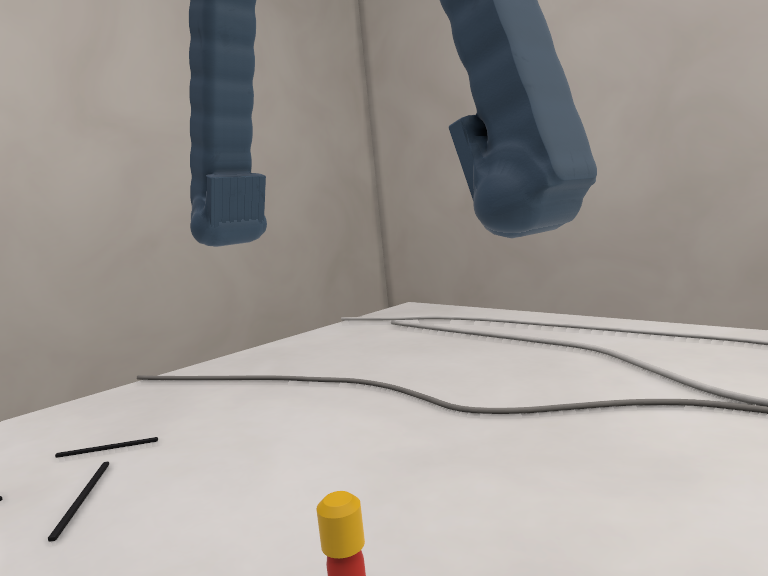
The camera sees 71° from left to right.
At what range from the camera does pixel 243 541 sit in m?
0.45

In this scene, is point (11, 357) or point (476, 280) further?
point (476, 280)

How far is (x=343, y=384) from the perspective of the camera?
82.8 cm

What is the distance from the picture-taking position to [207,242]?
332 mm

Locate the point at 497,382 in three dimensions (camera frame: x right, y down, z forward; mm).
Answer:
(162, 135, 770)

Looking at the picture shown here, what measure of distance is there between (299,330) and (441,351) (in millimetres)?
1373

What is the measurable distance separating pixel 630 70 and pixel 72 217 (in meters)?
1.77

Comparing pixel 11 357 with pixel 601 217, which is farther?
pixel 601 217

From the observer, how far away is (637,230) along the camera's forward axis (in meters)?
1.74

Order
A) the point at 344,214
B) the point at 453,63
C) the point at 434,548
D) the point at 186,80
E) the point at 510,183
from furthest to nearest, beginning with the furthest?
the point at 344,214 > the point at 453,63 > the point at 186,80 > the point at 434,548 > the point at 510,183

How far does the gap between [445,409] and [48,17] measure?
1.67 m

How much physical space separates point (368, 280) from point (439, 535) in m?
2.10

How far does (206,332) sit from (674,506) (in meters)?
1.75

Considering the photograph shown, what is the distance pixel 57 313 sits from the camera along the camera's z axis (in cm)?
161.4

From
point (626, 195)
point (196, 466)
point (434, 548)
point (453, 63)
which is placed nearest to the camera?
point (434, 548)

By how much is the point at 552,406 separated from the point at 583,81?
1466 millimetres

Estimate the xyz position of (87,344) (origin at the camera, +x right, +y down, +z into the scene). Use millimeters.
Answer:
(-924, 176, 1676)

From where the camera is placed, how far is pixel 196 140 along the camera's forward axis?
0.33m

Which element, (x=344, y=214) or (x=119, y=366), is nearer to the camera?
(x=119, y=366)

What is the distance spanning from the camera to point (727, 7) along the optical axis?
1468mm

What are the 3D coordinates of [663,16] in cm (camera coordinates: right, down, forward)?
(82.0, -79.6, 157.8)

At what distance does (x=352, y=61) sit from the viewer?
2393 mm

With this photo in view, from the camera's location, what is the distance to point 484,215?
180 millimetres
